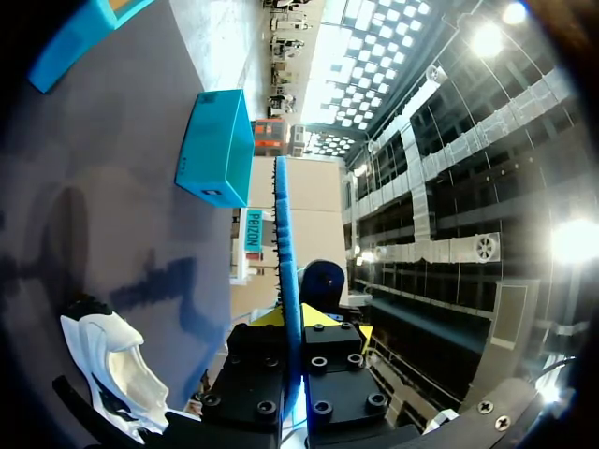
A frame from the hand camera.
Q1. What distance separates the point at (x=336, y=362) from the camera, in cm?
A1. roughly 6.9 cm

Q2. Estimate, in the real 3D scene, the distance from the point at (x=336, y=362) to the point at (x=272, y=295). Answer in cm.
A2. roughly 221.4 cm

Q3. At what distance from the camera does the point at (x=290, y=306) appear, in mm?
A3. roughly 84 mm

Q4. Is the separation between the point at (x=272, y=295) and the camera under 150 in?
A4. yes

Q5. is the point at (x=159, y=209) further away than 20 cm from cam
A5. yes

